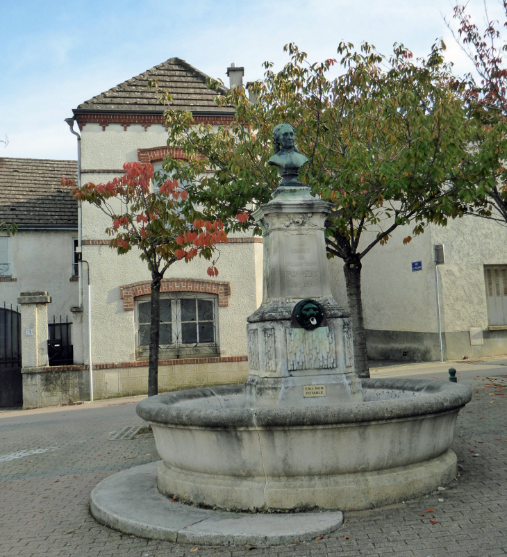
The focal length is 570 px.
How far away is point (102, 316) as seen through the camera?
1383 centimetres

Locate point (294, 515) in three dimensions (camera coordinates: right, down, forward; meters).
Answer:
(0.32, 1.86, 4.43)

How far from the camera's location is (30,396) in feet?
43.0

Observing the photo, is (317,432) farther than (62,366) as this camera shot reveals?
No

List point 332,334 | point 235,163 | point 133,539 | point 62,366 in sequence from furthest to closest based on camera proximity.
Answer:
1. point 62,366
2. point 235,163
3. point 332,334
4. point 133,539

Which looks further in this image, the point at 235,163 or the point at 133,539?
the point at 235,163

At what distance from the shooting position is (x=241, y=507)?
4.63 meters

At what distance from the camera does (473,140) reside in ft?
34.4

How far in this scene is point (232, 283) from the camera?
14391 mm

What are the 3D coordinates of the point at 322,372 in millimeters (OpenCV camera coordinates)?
(675, 919, 5523)

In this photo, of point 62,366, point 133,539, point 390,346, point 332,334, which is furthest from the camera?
point 390,346

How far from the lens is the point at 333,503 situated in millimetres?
4531

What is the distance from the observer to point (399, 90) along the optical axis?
934 centimetres

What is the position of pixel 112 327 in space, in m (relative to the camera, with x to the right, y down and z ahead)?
(-3.43, 1.20, 13.81)

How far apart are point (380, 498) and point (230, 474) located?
4.09ft

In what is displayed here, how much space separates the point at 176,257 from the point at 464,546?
655cm

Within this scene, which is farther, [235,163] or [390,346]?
[390,346]

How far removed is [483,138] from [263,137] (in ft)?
12.6

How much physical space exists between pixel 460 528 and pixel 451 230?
12.7 metres

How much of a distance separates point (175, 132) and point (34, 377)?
7.03 m

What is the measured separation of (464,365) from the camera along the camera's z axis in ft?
46.4

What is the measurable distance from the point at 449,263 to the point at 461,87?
238 inches

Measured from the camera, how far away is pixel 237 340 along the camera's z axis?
14.2 metres
